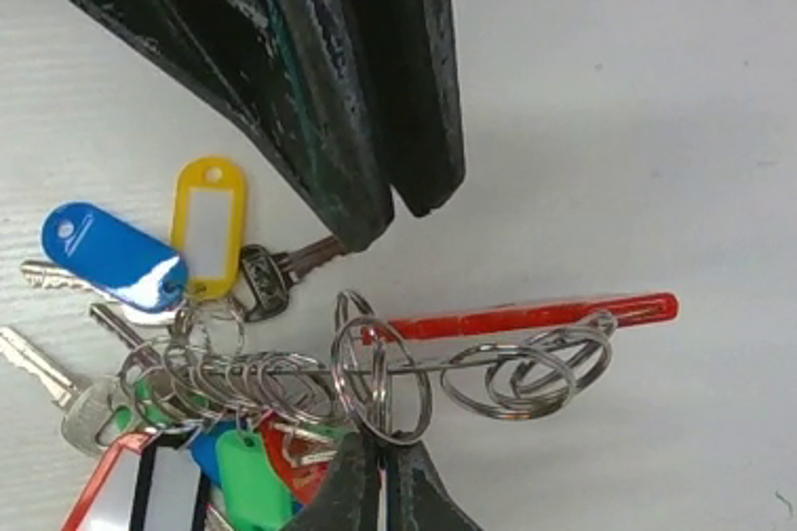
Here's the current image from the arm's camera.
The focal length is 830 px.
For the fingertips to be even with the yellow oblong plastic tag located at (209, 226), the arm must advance 4.7 inches.
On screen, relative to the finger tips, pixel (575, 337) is higher.
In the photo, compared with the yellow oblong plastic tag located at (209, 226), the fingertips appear lower.
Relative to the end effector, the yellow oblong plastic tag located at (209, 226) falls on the left.
